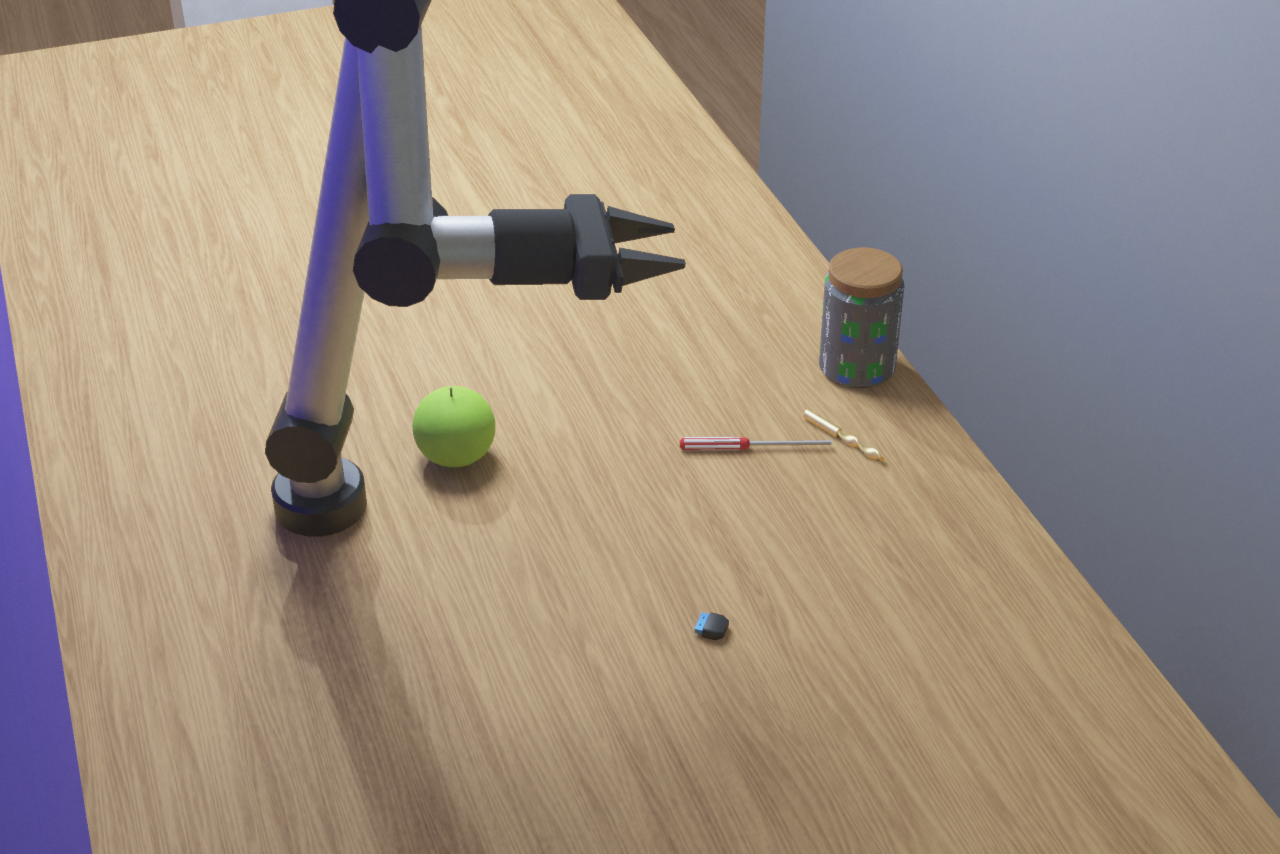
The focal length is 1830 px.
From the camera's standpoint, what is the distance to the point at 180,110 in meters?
2.346

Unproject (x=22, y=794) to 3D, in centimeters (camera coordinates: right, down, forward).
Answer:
(-32.9, 19.6, 97.2)

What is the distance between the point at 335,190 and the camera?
1481 mm

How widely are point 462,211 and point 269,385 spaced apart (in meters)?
0.383

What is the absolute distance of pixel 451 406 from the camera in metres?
1.735

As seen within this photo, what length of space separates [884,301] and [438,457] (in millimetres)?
465

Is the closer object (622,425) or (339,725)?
(339,725)

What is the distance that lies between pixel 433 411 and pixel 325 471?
134 mm

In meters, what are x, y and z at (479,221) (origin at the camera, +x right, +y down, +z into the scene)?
(-0.128, -0.164, 1.456)

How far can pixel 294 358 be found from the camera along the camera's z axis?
1609 millimetres

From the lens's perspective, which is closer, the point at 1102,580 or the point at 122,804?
the point at 122,804

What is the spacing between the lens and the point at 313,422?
1.631 metres

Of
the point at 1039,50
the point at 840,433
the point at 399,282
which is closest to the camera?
the point at 399,282

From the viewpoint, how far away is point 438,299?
2.006 m

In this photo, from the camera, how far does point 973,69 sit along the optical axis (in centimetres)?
225.7

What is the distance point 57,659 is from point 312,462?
0.920ft

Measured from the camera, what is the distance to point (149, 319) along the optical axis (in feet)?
6.484
